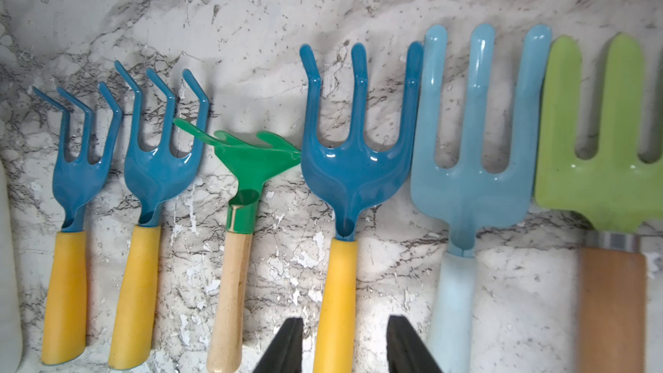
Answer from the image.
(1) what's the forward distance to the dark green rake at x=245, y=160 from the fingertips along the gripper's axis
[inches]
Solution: 4.1 inches forward.
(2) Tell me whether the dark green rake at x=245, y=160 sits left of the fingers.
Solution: yes
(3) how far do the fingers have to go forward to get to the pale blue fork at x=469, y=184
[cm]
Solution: About 6.8 centimetres along the axis.
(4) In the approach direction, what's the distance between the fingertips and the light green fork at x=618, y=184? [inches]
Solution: 2.2 inches ahead.
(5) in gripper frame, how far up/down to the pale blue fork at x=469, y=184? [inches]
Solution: Go 1.0 inches up.
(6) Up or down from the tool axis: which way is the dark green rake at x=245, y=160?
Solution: Shift up.
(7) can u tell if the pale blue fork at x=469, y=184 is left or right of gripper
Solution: I'm going with right.
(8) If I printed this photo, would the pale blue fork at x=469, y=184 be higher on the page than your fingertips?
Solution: Yes.
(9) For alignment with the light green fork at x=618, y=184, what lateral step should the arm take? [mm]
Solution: Something like 142 millimetres to the right.
